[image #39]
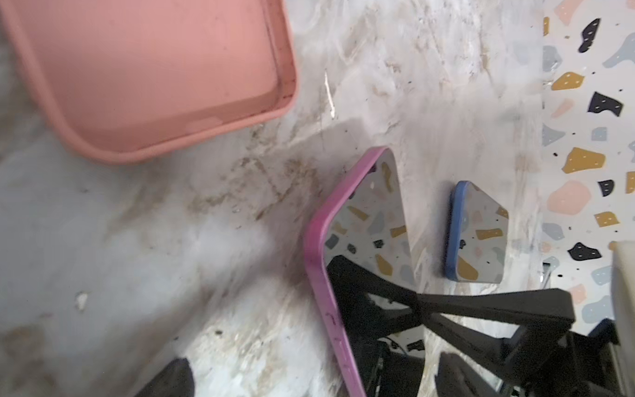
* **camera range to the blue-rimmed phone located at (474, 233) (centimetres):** 25
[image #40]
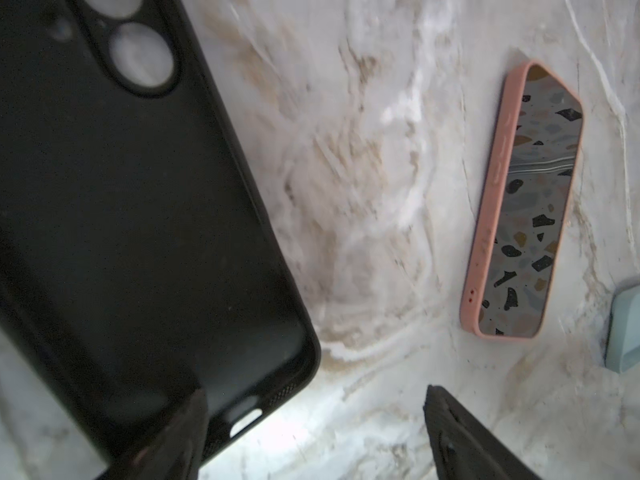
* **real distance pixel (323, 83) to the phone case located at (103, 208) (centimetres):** 9
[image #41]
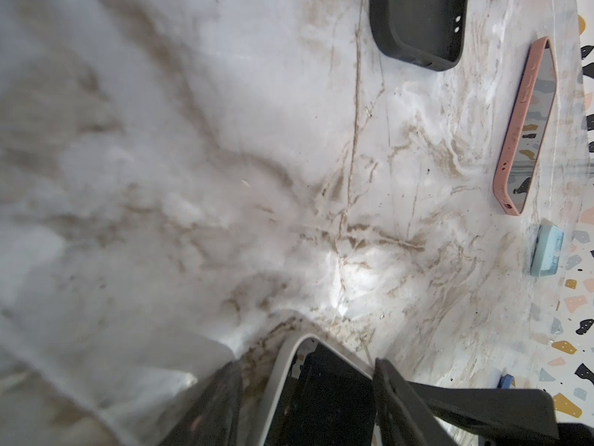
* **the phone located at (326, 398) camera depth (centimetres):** 11
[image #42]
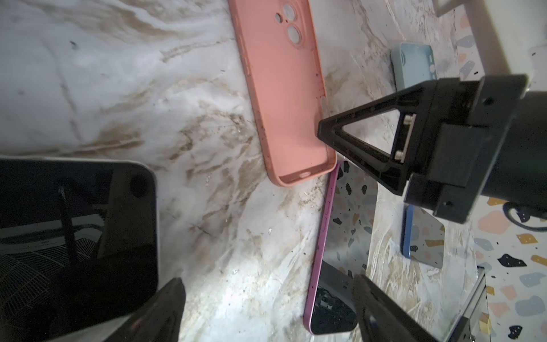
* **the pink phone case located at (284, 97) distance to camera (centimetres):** 16
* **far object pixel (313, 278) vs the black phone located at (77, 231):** pixel (313, 278)
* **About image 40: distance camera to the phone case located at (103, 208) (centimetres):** 8
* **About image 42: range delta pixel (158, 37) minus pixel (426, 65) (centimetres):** -22
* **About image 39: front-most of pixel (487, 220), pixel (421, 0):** pixel (421, 0)
